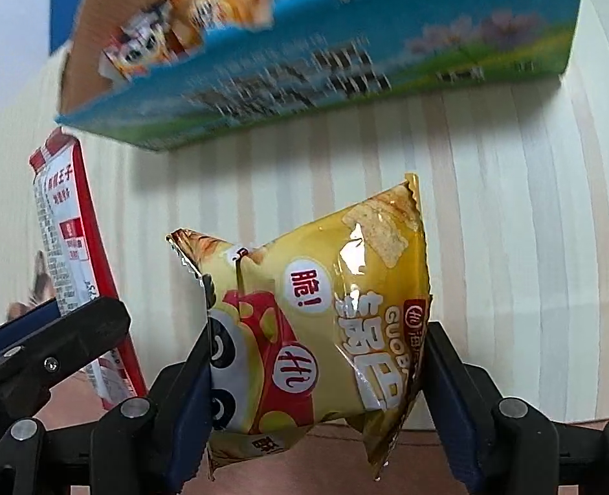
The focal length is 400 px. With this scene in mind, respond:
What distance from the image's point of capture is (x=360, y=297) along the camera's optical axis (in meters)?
0.092

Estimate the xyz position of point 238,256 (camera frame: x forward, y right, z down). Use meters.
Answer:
(0.105, -0.017, 0.002)

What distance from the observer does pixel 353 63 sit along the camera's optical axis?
0.196m

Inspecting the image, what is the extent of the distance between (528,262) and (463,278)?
4.2 cm

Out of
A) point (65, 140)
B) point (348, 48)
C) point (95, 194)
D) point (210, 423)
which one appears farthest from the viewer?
point (95, 194)

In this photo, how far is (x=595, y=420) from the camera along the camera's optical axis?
0.604 feet

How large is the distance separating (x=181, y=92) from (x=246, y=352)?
0.184 m

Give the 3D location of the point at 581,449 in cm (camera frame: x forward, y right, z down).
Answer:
(6.0, 5.6, 4.3)

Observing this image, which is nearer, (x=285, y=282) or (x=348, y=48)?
(x=285, y=282)

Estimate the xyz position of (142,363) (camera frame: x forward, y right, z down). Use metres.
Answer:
(0.348, -0.154, 0.111)

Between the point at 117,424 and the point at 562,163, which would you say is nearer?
the point at 117,424

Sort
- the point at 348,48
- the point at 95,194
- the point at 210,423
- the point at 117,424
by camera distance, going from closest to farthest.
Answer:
the point at 117,424
the point at 210,423
the point at 348,48
the point at 95,194

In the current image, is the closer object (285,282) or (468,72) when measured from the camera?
(285,282)

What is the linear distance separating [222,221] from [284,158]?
7.1 centimetres

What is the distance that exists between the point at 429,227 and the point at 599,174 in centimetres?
11.5

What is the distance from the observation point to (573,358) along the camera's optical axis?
0.195 m

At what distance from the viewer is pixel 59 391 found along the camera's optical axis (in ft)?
1.462

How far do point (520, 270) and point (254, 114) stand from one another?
0.670 ft

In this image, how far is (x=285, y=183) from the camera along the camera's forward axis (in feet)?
0.933

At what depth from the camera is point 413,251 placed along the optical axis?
95 mm

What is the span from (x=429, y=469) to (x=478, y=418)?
0.201m

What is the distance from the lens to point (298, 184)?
28.0cm

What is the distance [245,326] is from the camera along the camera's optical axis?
9.6 cm
